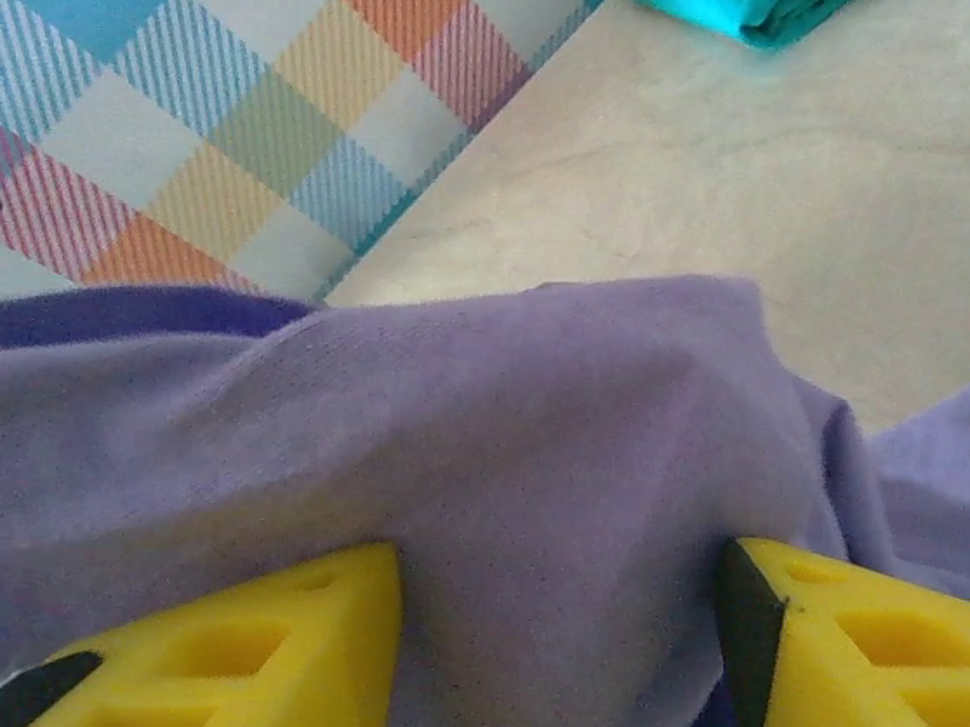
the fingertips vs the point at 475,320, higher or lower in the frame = lower
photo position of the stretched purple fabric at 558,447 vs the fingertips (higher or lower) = higher
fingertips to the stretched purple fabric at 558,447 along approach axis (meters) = 0.006
